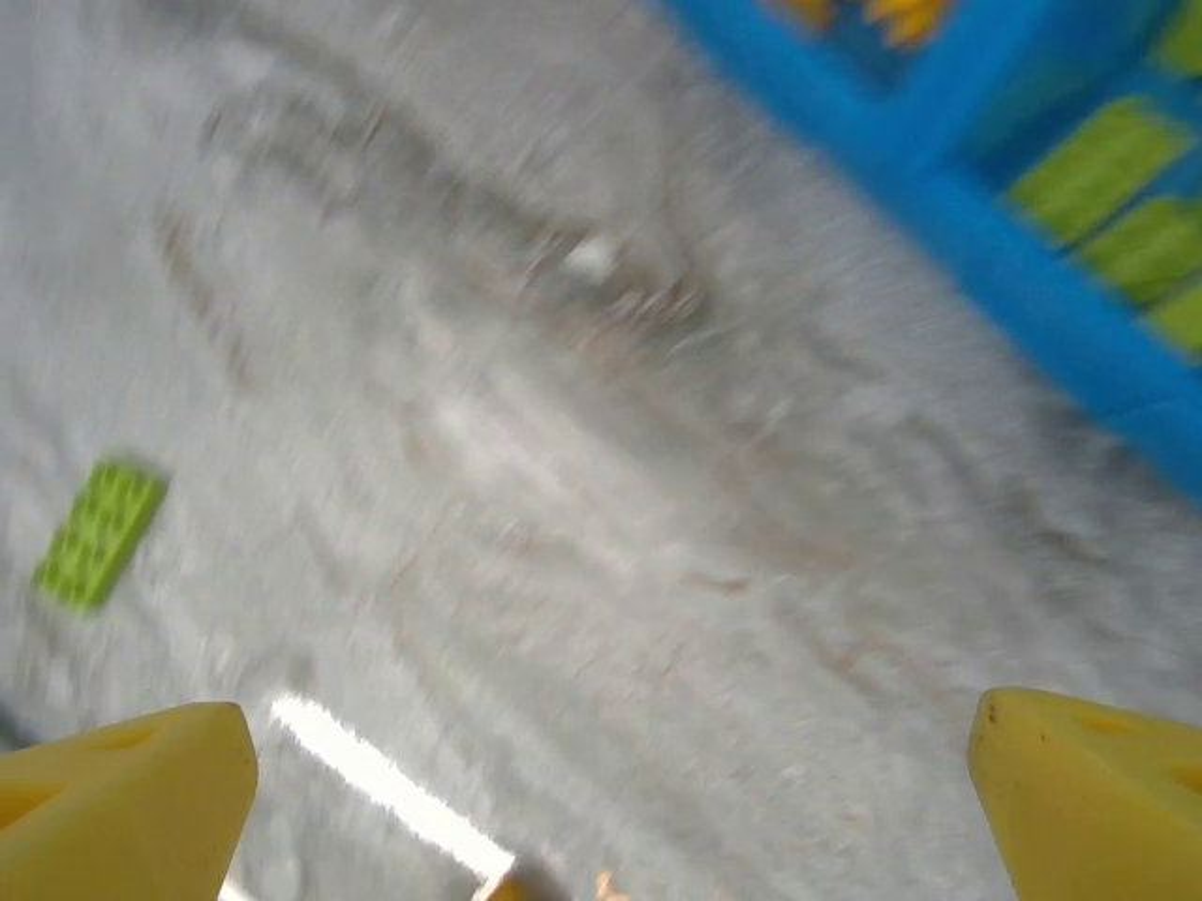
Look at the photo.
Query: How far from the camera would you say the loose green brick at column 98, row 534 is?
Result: about 31.8 cm
